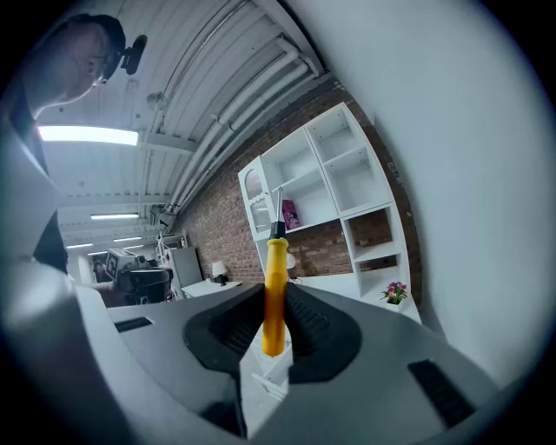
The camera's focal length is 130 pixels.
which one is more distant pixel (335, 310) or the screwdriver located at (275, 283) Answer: the screwdriver located at (275, 283)
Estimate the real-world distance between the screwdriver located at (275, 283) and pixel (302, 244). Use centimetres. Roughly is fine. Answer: 115 cm
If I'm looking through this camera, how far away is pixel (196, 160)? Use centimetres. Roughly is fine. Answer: 157 cm
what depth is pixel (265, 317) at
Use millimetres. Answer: 94 mm
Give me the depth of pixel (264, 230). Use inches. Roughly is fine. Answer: 41 in
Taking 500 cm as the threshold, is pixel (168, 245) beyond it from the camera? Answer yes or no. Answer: no
